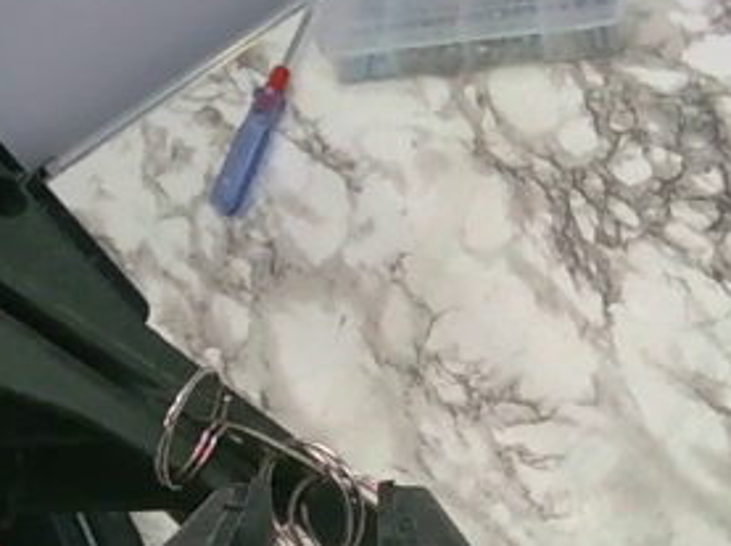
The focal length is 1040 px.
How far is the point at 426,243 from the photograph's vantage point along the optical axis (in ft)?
2.098

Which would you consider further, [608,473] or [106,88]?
[106,88]

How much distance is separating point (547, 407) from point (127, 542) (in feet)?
0.828

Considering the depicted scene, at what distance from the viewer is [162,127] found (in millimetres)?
774

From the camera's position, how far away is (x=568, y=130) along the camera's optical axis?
65.5cm

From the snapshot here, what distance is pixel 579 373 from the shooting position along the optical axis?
55.8 cm

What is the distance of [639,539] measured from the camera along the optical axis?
497 millimetres

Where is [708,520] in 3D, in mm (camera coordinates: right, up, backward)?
(166, -120, -492)

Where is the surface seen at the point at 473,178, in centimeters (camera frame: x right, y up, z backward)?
(6.8, 5.8, -65.6)

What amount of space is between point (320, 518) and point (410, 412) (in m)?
0.402

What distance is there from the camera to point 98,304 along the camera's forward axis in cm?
20.1

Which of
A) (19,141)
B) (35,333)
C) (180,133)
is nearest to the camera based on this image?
(35,333)

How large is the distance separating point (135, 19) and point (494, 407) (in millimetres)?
432

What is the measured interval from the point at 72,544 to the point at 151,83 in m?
0.397

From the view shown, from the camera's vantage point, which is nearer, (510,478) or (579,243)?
(510,478)

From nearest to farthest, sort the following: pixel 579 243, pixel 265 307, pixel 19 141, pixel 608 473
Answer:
pixel 608 473 → pixel 579 243 → pixel 265 307 → pixel 19 141

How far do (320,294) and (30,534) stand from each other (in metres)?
0.227

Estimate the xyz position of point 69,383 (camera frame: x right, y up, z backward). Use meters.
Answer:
(-0.055, -0.021, -0.192)

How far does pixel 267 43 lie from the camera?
789 mm

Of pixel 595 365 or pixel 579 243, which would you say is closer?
pixel 595 365

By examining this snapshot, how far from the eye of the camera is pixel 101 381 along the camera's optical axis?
19.5cm

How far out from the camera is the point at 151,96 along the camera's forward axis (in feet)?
2.722

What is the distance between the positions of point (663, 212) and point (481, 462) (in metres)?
0.182
